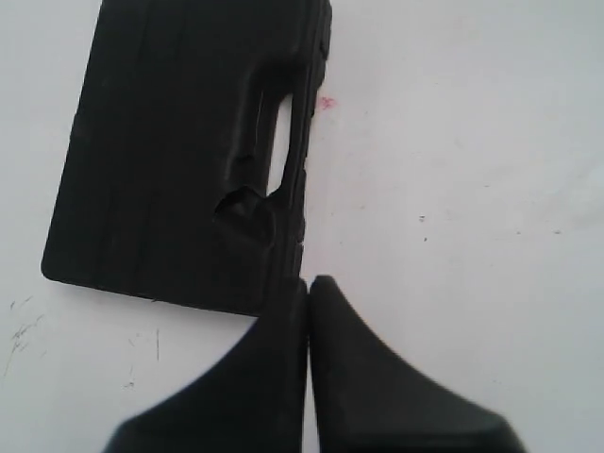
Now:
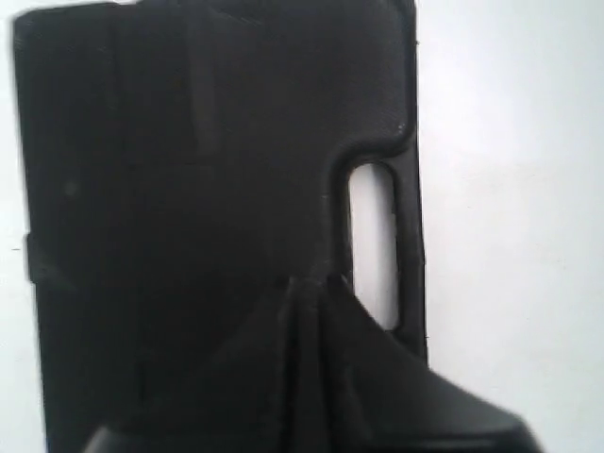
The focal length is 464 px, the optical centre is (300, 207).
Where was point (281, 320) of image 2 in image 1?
on the gripper
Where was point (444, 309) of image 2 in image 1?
out of view
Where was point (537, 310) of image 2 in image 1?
out of view
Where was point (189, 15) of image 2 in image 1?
out of view
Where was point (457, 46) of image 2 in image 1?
out of view
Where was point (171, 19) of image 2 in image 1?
out of view
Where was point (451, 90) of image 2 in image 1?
out of view
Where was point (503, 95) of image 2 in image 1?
out of view
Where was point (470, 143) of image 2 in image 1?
out of view
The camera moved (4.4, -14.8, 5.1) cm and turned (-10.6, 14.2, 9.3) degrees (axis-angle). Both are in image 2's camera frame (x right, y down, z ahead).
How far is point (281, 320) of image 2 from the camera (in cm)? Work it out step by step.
Same point in image 1: it moves with the camera, so can't triangulate
Estimated depth: about 9.2 cm
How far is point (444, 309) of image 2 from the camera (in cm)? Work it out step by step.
Same point in image 1: out of view, so can't triangulate
Estimated depth: about 28.3 cm
